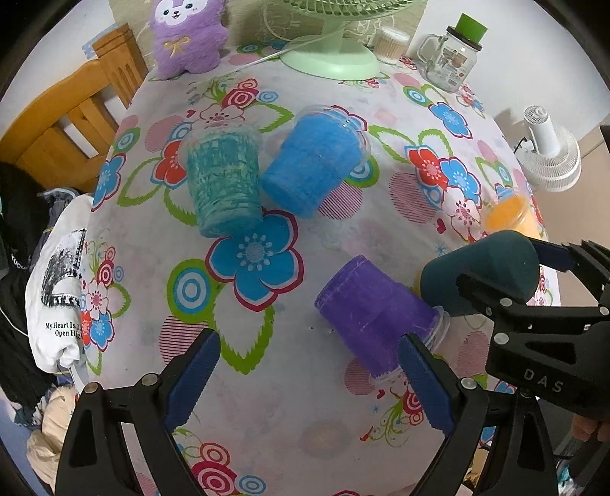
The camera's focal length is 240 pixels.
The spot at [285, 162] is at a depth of 16 centimetres.
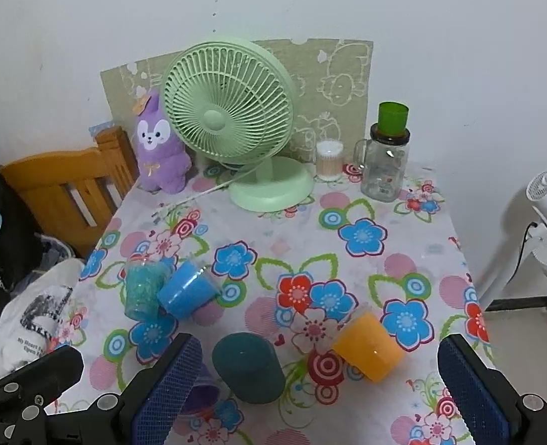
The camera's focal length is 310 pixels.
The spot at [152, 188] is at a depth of 67 centimetres.
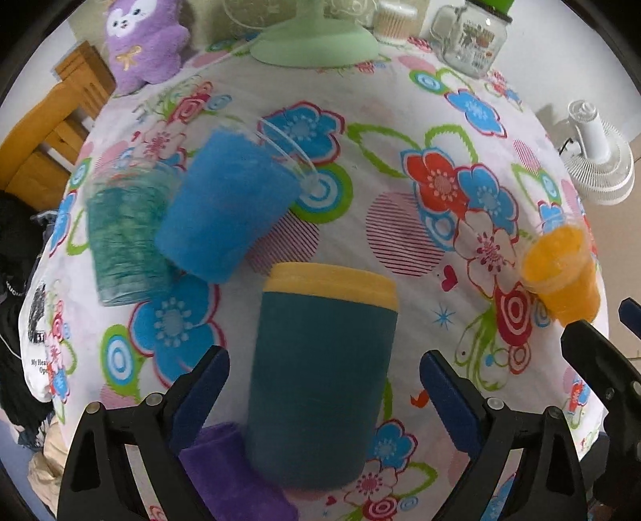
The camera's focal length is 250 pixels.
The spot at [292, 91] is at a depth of 19 centimetres.
